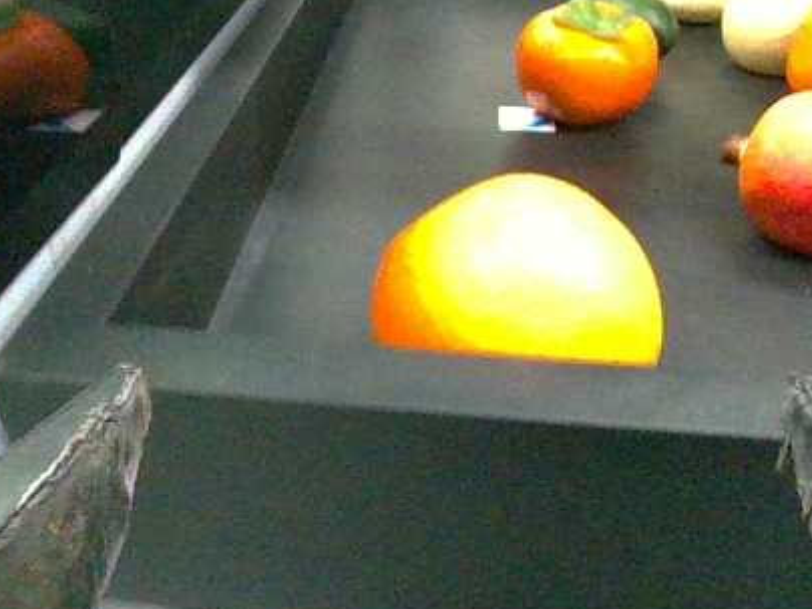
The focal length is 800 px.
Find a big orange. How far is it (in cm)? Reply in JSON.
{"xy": [587, 55], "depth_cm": 47.4}
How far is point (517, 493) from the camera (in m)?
0.187
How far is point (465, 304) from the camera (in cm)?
22.5
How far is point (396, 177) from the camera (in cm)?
44.1
